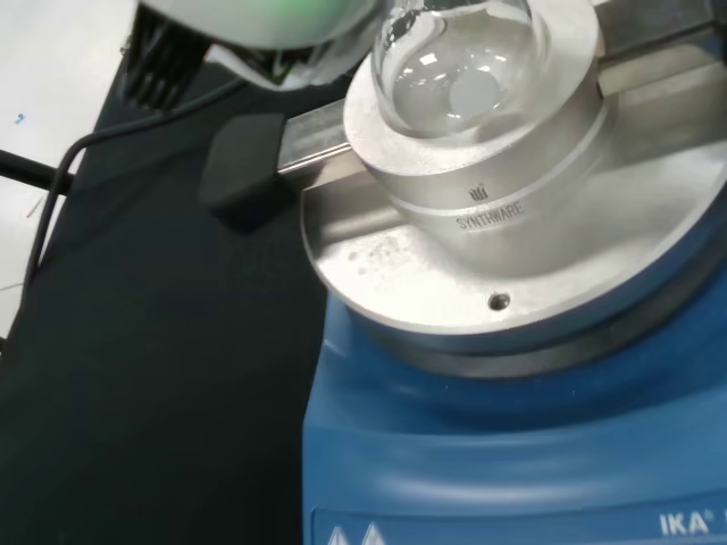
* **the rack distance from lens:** not found
